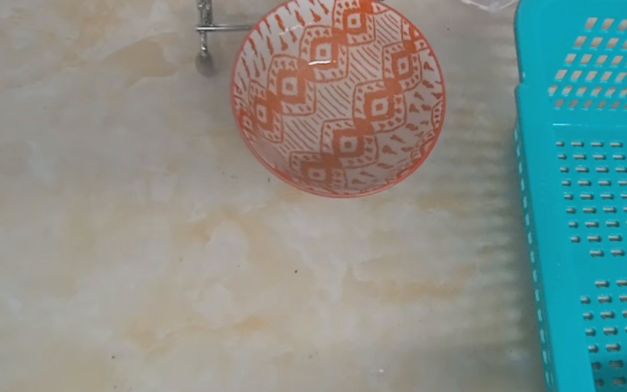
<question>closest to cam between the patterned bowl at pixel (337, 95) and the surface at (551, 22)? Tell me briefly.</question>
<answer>Should be the surface at (551, 22).</answer>
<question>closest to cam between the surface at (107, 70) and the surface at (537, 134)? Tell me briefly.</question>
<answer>Should be the surface at (537, 134).</answer>
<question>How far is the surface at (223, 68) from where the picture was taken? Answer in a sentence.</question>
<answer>I'd say 341mm.</answer>
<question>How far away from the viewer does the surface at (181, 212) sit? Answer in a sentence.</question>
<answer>The depth is 319mm.</answer>
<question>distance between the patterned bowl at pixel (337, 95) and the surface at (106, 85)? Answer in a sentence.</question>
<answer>My estimate is 138mm.</answer>
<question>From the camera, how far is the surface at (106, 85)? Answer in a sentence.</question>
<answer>That's 337mm.</answer>
